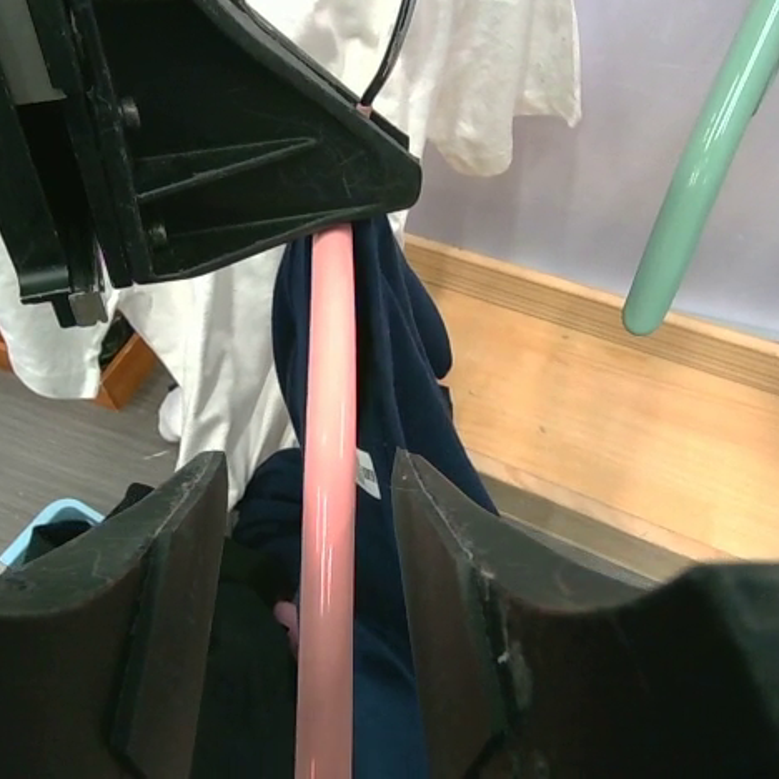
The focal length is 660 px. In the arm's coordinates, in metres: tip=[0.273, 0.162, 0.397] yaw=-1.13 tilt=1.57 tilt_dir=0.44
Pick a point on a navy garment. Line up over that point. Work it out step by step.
Navy garment: pixel (401, 338)
Spot straight below the gripper: (307, 465)
Gap right in the picture ≈ 0.028 m
Gap up in the picture ≈ 0.065 m
Picture right, in the arm's axes = (cos(yaw), sin(yaw)) = (cos(-1.13), sin(-1.13)) = (0.427, -0.904)
Picture up, in the arm's axes = (-sin(yaw), cos(yaw)) = (0.904, 0.427)
Move = gap right × picture right + gap up × picture up = 0.028 × (0.427, -0.904) + 0.065 × (0.904, 0.427) = (0.071, 0.002) m
Goal = tip + move = (0.273, 0.162) + (0.071, 0.002) = (0.344, 0.164) m
Distance to move = √(0.071² + 0.002²) = 0.071 m
Lined up before moving (within 0.02 m)? 0.071 ≥ 0.02, so no
